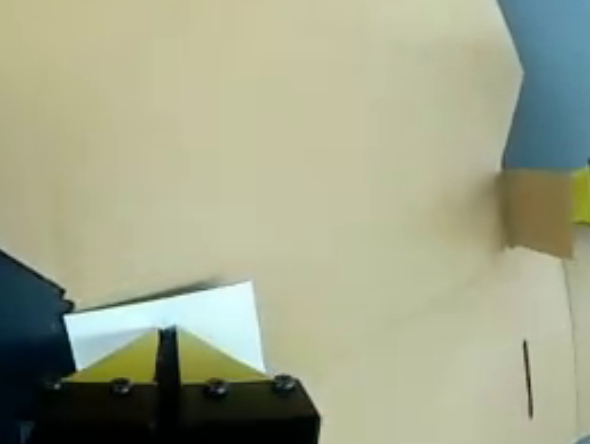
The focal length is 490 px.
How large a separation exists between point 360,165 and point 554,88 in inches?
9.46

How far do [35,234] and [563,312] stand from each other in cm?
30.1

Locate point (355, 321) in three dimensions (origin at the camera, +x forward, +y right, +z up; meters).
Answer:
(0.160, 0.021, -0.033)

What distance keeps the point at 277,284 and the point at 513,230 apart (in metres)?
0.146

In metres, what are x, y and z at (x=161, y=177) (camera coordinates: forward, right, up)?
(0.120, -0.034, 0.011)

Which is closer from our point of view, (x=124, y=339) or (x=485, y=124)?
(x=124, y=339)

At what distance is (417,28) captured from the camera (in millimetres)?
202

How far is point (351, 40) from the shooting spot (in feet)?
0.564

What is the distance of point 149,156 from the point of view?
0.118 metres

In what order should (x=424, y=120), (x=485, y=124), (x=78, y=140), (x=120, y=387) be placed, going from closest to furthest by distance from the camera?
1. (x=120, y=387)
2. (x=78, y=140)
3. (x=424, y=120)
4. (x=485, y=124)

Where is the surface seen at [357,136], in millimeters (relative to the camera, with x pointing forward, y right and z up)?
(167, 23, 29)

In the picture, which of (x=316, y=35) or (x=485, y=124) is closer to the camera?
(x=316, y=35)

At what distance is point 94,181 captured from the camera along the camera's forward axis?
10.9cm

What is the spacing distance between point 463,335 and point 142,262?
14.6cm

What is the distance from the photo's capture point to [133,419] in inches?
2.70

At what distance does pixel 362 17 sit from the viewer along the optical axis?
0.585 ft

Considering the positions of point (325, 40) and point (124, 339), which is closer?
point (124, 339)

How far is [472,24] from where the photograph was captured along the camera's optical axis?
0.238 meters

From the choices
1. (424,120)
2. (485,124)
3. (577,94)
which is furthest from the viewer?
(577,94)

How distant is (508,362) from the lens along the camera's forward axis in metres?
0.225

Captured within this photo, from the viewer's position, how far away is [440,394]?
18.8cm

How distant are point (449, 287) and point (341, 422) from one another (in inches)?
2.89

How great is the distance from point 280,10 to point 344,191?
0.211 feet
